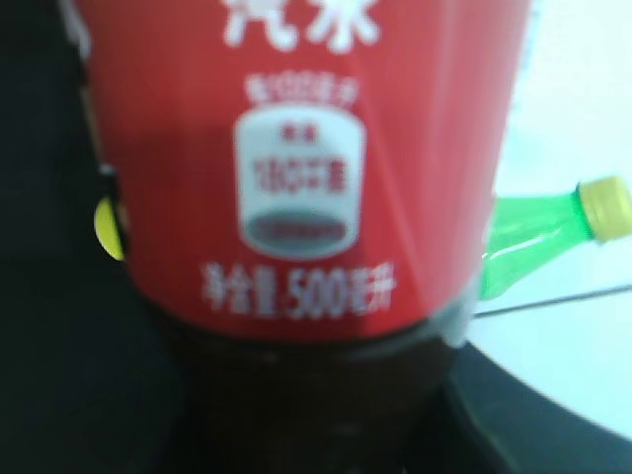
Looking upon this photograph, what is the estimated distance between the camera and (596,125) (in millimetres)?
380

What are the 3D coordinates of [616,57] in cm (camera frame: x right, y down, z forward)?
(22.1, -12.0, 36.2)

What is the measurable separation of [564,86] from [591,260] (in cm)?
14.0

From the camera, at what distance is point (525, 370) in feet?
1.454

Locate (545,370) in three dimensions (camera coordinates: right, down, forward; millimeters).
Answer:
(200, 134, 431)

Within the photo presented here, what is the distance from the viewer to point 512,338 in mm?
446

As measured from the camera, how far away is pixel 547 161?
399 mm

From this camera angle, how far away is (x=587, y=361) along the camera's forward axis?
0.406 metres

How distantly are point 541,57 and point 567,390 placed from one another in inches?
11.07

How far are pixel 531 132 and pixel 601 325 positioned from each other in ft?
0.544

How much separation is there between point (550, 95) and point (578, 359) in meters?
0.222

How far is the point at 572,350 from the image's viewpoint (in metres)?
0.413

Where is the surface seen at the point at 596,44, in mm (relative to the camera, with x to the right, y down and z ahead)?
(211, -132, 370)

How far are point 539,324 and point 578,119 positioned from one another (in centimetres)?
17.6

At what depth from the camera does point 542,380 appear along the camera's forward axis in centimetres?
43.4

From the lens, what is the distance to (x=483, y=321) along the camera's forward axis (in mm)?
460

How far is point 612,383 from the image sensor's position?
39.5cm

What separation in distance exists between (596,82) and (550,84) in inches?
1.31
